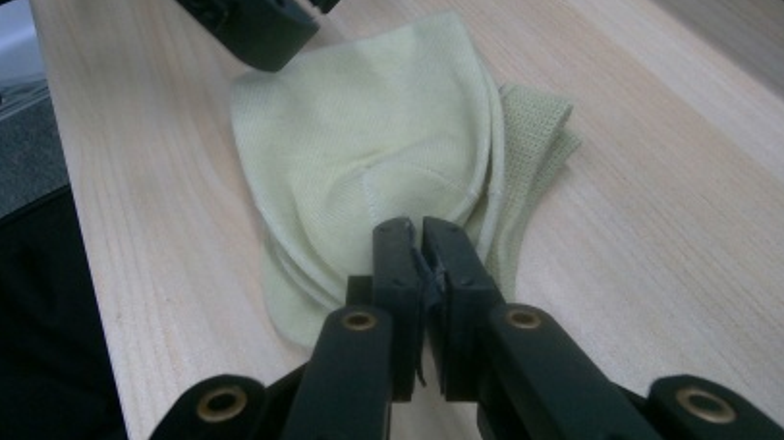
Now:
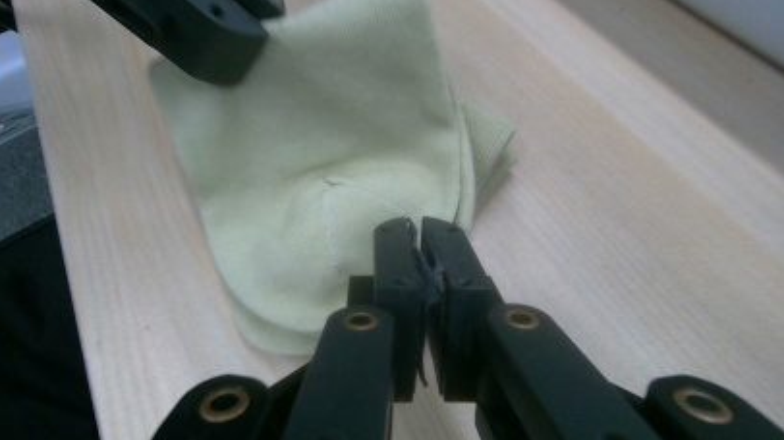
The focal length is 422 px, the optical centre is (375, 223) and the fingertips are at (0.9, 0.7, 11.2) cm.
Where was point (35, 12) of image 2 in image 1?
out of view
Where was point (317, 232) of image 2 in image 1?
[359, 211]
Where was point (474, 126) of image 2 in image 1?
[525, 104]
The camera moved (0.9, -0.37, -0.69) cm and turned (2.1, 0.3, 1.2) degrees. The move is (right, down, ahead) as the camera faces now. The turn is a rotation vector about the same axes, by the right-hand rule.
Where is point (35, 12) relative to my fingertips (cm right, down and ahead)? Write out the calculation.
Same point in image 1: out of view, so can't triangulate
Estimated depth ≈ 21.6 cm
Right of the camera ≈ -17.6 cm
Down from the camera ≈ -10.9 cm
From the fingertips = (right, down, depth) - fingertips = (-17.6, -10.9, 21.6) - (0.9, 0.7, 11.2) = (-18.5, -11.6, 10.4) cm
Between the fingers? no
